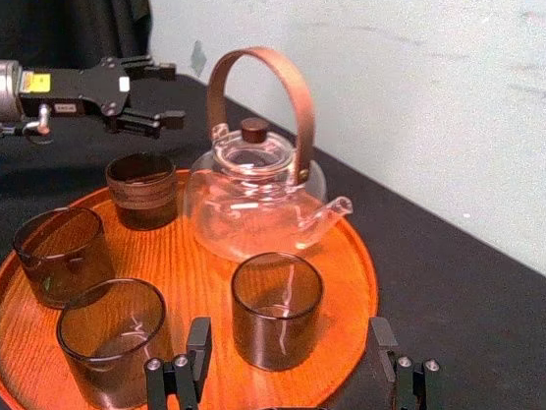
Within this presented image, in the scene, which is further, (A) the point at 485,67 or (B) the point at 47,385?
(A) the point at 485,67

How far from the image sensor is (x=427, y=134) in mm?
450

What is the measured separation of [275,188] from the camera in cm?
34.1

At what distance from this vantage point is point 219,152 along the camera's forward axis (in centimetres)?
36.8

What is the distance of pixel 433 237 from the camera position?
0.423m

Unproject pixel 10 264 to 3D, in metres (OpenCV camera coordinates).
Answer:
(-0.236, 0.054, 0.345)

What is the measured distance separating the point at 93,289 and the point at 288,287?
0.144 m

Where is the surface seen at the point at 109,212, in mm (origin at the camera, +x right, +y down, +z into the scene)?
(-184, 9, 435)

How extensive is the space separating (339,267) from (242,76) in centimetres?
47.5

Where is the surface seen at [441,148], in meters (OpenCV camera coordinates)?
(0.193, -0.064, 0.442)

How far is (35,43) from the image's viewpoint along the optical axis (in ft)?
2.959

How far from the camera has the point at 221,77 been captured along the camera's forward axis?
361 millimetres

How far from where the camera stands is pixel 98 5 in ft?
3.013

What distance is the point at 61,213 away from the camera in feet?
1.101

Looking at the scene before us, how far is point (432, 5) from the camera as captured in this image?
1.302 feet

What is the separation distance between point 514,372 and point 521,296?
0.301ft

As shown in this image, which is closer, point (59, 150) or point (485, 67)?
point (485, 67)

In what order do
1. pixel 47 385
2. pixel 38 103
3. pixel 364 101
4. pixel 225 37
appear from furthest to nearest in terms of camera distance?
pixel 225 37 > pixel 364 101 > pixel 38 103 > pixel 47 385

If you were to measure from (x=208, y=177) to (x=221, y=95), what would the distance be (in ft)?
0.274

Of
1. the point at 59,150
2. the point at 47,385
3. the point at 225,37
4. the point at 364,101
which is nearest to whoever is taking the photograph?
the point at 47,385

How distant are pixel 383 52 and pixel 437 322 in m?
0.312

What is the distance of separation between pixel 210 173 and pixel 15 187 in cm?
28.3

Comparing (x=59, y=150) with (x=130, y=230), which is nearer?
(x=130, y=230)
